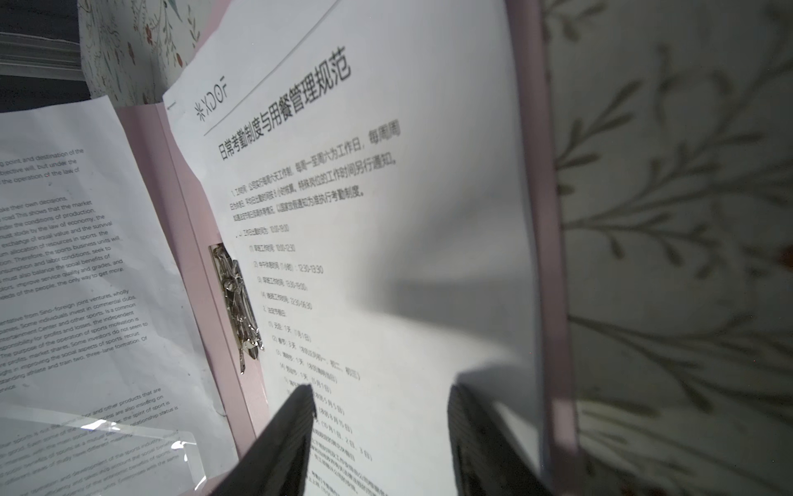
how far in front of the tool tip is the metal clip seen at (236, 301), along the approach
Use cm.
11.8 centimeters
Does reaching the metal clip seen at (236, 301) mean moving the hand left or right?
Left
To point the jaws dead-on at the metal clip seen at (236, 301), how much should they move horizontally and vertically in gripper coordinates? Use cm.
11.4 centimeters to the left, 5.2 centimeters down
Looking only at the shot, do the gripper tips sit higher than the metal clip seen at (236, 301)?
No
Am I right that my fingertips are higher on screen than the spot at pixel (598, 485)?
Yes
